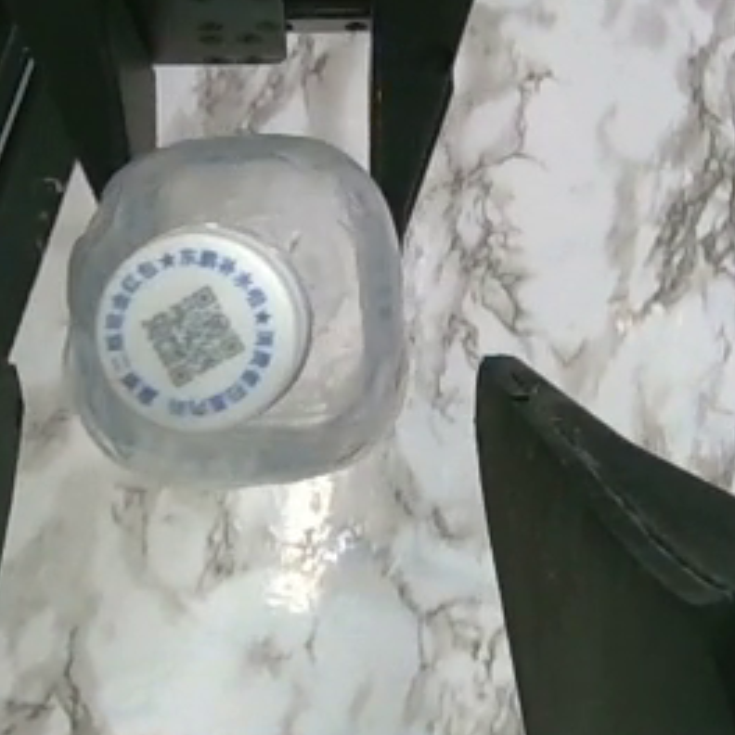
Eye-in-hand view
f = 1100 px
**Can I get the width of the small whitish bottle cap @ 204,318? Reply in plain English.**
About 30 mm, judging by the image.

